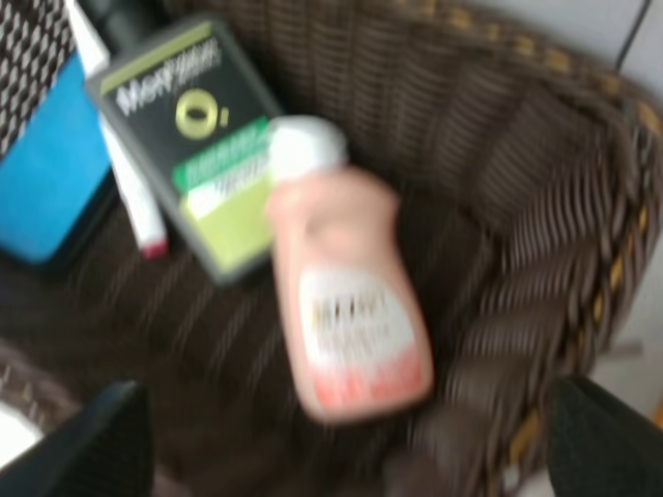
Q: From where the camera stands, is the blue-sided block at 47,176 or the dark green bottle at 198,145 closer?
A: dark green bottle
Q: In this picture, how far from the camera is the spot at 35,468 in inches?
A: 3.2
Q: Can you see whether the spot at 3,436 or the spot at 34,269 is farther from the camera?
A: spot at 34,269
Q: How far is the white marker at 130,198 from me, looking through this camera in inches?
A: 13.2
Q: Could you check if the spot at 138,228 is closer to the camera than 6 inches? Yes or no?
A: No.
